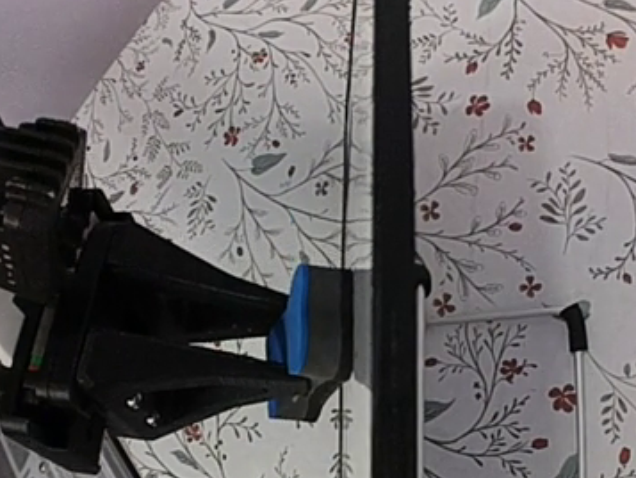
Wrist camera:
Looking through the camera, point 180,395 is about 23.2cm away.
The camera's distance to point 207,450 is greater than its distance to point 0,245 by 28.2cm.
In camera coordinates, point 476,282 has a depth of 35.8cm.
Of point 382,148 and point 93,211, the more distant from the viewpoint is point 93,211.
